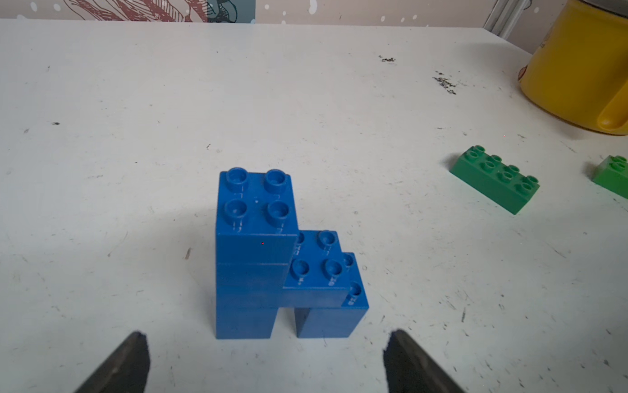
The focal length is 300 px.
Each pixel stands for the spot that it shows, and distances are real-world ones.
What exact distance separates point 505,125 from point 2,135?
552 mm

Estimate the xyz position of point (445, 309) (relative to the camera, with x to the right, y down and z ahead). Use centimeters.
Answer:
(8.5, 6.9, 22.7)

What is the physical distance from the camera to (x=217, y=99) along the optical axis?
331 mm

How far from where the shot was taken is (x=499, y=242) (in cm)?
28.2

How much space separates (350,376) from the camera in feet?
0.601

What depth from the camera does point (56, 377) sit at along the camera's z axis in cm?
14.2

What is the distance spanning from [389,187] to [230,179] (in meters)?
0.201

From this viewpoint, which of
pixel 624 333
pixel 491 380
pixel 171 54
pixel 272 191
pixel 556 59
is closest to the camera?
pixel 272 191

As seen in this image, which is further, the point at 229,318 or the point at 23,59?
the point at 23,59

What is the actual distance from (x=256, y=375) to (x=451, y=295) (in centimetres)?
14.3

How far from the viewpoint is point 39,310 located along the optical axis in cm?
15.6

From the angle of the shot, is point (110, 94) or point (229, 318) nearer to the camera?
point (229, 318)

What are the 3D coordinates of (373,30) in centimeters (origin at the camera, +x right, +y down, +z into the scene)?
(10.9, -29.9, 58.5)

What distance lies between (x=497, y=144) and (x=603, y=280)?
16.2 cm

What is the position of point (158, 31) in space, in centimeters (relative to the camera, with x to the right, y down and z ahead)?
(-23.6, -23.6, 41.5)

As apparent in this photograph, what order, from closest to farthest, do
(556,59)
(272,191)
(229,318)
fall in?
(272,191) < (229,318) < (556,59)

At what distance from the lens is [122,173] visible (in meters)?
0.232

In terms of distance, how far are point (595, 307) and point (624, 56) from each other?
11.60 inches

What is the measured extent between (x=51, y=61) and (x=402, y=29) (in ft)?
1.966

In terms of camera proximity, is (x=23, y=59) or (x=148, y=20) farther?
(x=148, y=20)

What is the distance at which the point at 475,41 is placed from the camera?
2.104 feet

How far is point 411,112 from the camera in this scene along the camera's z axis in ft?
1.319

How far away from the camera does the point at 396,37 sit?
58.1 cm
